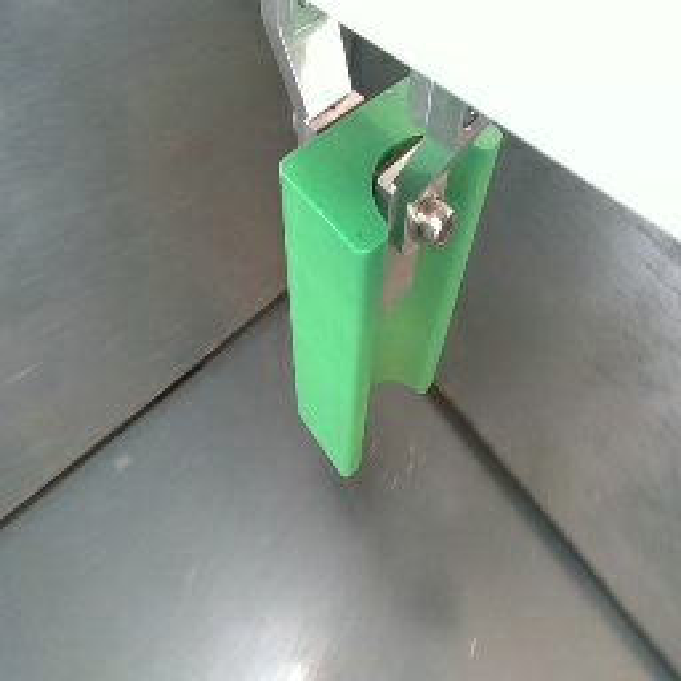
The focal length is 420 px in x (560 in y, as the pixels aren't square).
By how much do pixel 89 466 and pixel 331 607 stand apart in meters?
0.168

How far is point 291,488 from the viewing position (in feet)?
0.848

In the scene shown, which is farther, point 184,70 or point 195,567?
point 184,70

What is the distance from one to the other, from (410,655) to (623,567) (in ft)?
0.384

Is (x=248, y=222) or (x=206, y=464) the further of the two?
(x=248, y=222)

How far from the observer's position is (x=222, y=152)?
280 millimetres

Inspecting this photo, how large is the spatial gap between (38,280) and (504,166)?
28.2 cm

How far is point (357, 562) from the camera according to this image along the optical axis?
0.240 metres

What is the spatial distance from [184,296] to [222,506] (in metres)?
0.106

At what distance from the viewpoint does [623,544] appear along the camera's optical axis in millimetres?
217

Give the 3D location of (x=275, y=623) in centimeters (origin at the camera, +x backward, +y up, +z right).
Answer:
(-22.7, -11.5, -3.1)

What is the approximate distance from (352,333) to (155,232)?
0.187 m

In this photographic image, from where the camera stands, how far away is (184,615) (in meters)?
0.230

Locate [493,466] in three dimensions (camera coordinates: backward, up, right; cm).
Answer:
(-26.1, -5.8, 10.1)

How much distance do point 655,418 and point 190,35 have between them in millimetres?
316

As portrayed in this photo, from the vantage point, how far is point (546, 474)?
23.7cm

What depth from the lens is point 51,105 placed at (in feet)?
0.772

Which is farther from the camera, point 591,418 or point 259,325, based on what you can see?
point 259,325

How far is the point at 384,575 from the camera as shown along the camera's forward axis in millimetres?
237

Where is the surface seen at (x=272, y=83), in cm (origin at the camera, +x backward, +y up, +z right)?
(-29.1, 13.7, -4.2)

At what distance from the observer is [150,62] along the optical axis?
0.838 feet
